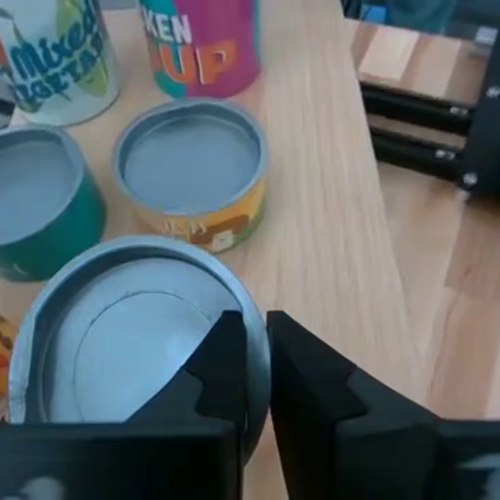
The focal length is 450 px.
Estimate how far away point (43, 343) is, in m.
0.11
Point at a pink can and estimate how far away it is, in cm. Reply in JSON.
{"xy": [200, 32], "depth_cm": 21.1}
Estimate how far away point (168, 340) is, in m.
0.11
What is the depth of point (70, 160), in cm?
19.2
